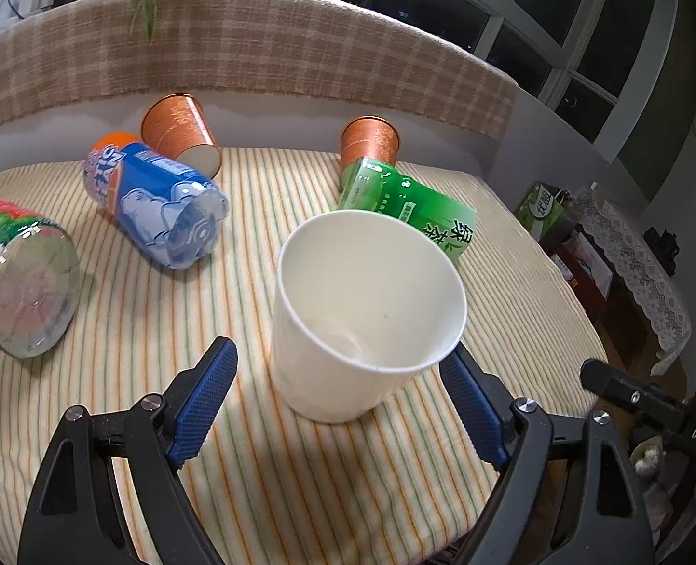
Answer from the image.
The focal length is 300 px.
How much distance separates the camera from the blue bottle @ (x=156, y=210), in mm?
Approximately 141 mm.
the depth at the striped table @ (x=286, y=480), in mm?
Approximately 129 mm.
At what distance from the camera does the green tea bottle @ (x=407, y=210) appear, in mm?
About 233 mm.
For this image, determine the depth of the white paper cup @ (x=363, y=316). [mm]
I'd say 167 mm.
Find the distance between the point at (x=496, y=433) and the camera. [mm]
It's about 67 mm away.
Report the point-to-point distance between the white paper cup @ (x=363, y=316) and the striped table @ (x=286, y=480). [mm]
They're about 102 mm apart.
